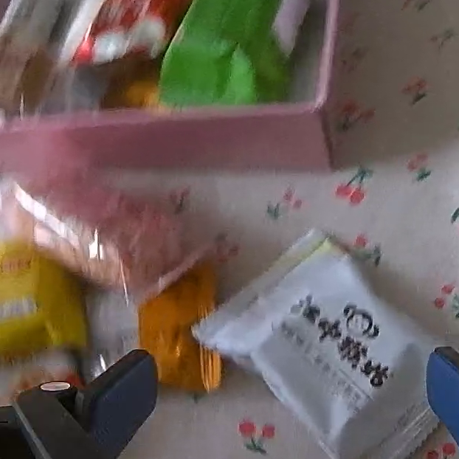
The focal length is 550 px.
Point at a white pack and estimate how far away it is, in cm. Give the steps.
Location: (335, 344)
Edges: (286, 408), (390, 305)
Size in the image = √((390 − 286)² + (408 − 305)²) = 146 px
Actual size ≈ 4.9 cm
Depth = focal length × actual size ÷ size in the image = 550 × 4.9 ÷ 146 = 18.5 cm
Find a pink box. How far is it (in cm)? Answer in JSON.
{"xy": [115, 149], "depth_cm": 22.5}
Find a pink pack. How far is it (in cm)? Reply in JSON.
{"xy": [115, 233], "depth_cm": 19.2}
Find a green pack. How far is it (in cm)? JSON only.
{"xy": [247, 11], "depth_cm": 21.6}
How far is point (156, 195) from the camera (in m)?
0.237
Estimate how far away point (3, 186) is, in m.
0.255
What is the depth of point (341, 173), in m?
0.224
